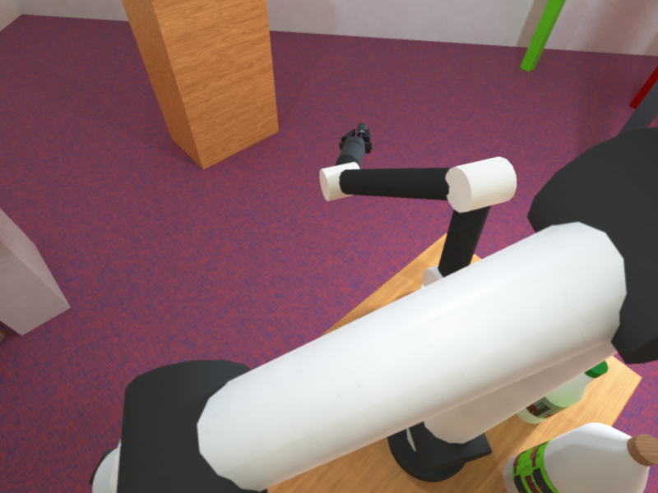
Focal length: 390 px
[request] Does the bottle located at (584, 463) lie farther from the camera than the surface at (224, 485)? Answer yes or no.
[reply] yes
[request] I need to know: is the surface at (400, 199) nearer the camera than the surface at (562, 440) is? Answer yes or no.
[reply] no
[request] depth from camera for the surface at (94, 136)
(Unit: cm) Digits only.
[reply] 248.0
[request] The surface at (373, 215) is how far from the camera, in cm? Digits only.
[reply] 213.5
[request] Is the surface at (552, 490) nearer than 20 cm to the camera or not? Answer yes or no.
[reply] no
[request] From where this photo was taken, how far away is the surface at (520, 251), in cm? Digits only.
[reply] 26.2
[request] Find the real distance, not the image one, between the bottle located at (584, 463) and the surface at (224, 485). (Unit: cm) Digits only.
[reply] 45.3
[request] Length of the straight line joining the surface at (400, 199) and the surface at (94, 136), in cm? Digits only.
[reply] 194.7
